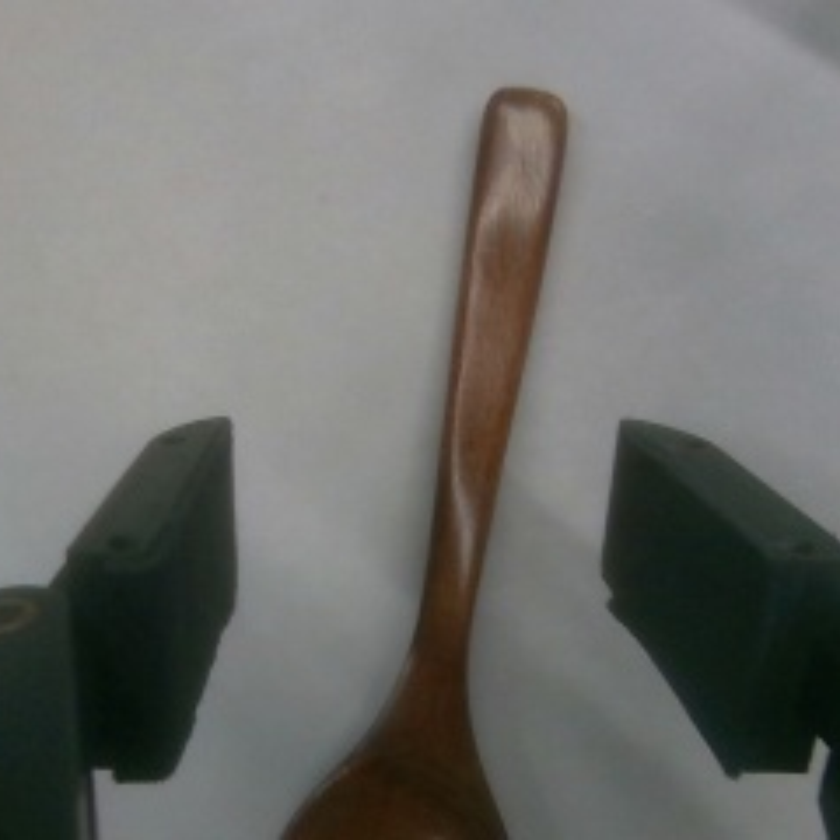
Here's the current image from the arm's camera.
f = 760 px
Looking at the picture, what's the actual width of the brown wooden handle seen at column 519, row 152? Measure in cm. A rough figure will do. 1
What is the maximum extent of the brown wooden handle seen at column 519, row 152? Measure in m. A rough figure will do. 0.10
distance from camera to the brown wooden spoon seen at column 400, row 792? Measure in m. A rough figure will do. 0.12
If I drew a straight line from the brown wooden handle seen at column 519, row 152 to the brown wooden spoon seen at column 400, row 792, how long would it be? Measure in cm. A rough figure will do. 11
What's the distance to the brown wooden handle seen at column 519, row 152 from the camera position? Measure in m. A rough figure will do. 0.14
